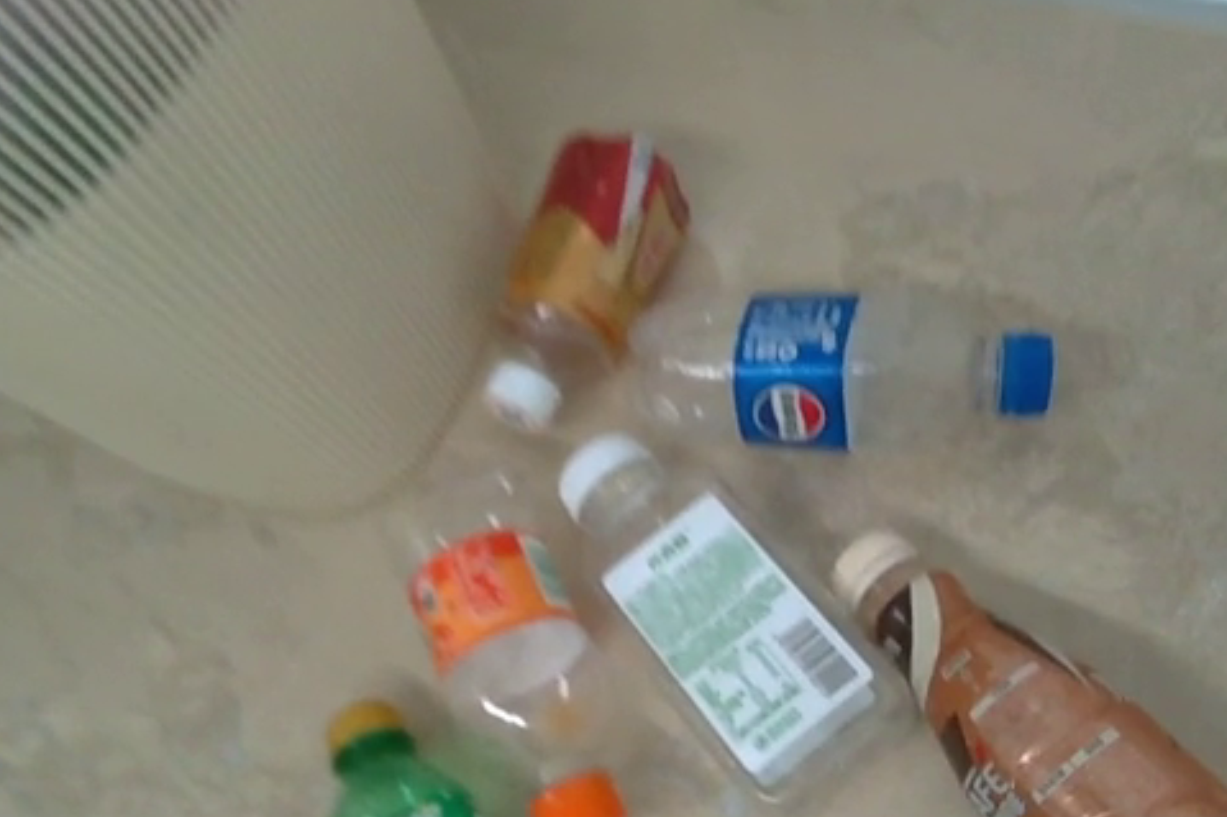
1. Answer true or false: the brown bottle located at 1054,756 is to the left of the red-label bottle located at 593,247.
false
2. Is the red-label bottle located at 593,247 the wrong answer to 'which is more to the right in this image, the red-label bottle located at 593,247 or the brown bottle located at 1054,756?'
yes
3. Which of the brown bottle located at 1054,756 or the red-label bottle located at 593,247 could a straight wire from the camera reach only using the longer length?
the red-label bottle
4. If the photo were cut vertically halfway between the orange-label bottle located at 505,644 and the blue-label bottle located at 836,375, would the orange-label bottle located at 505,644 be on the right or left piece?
left
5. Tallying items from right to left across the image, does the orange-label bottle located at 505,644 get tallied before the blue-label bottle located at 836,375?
no
